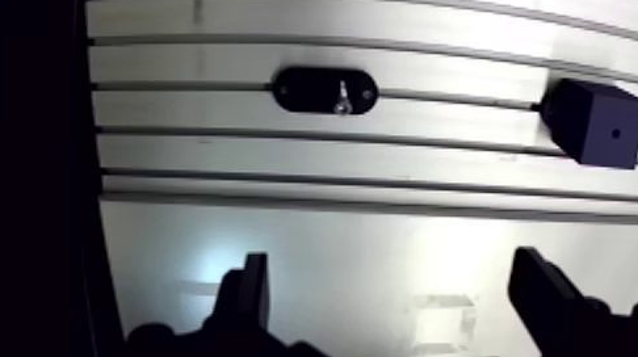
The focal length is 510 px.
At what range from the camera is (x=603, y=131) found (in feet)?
1.46

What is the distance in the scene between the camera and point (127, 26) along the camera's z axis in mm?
479

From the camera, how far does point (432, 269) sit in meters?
0.58

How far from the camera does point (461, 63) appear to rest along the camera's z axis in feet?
1.62

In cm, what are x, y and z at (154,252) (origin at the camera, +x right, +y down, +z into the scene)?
(-19.4, 8.6, 56.7)

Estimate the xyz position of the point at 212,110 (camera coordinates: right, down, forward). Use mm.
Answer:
(-111, -71, 516)

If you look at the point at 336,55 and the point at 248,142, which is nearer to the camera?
the point at 336,55

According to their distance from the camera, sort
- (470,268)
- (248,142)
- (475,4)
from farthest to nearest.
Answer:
(470,268)
(248,142)
(475,4)

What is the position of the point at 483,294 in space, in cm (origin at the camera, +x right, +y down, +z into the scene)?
(20.6, 14.3, 59.4)

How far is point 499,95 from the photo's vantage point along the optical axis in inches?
19.94

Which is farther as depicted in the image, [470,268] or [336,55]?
[470,268]

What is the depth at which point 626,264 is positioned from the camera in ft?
1.90

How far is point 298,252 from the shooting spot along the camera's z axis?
0.57m

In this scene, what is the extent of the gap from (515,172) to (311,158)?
9.06 inches

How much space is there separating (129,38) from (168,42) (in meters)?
0.04

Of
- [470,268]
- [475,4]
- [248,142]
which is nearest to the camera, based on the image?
[475,4]

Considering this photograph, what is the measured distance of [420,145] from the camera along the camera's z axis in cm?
53.3

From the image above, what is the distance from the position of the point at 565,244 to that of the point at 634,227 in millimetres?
107

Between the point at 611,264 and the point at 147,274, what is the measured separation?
59.4 cm

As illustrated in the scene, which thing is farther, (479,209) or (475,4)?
(479,209)

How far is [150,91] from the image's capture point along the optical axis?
0.51 metres

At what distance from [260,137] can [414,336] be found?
32.1cm

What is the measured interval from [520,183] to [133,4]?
46.4 centimetres
